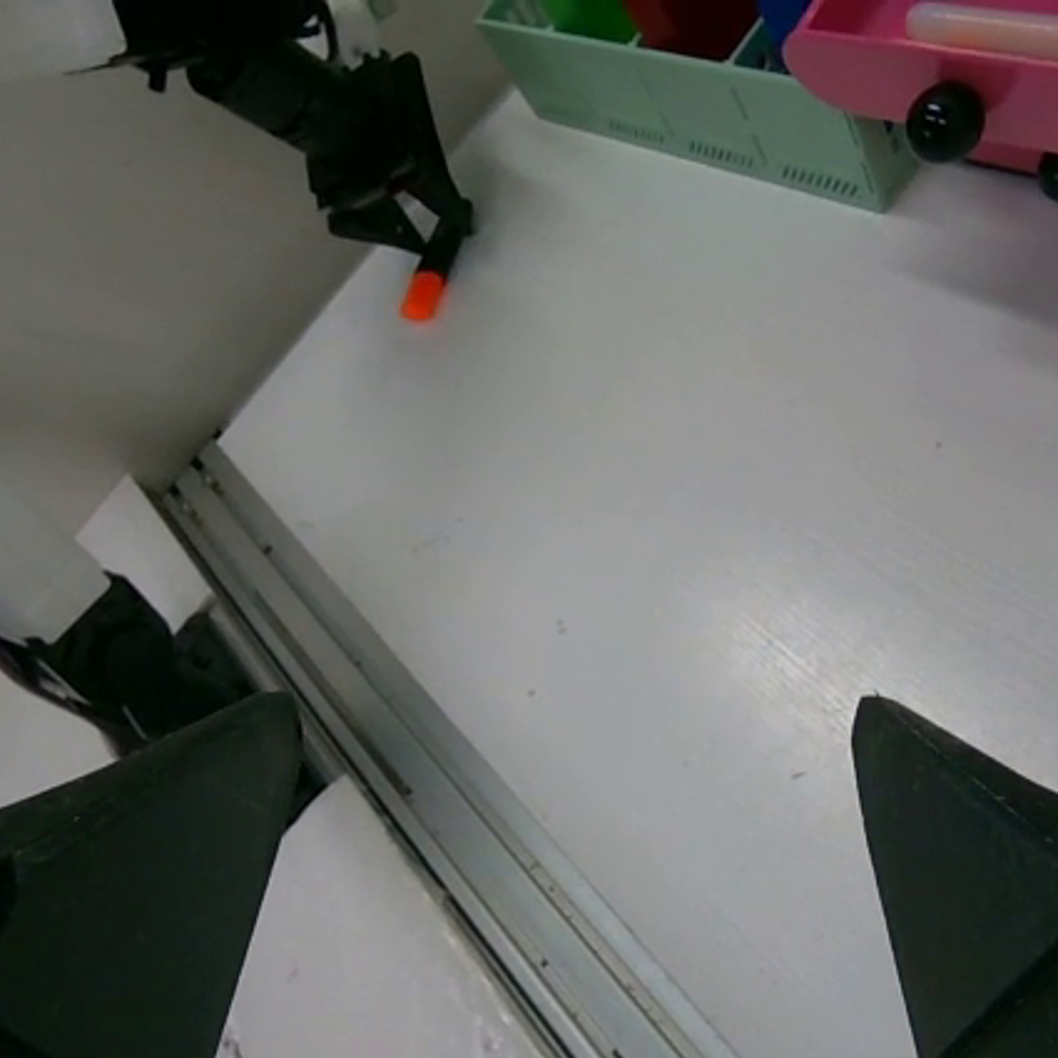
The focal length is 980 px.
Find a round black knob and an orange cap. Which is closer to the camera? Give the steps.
Round black knob: pixel (944, 125), depth ≈ 37.7 cm
Orange cap: pixel (424, 297), depth ≈ 71.6 cm
Compare the depths: 37.7 < 71.6
Closer: round black knob
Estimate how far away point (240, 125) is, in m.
0.72
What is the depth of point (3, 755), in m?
0.75
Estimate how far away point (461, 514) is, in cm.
62.2
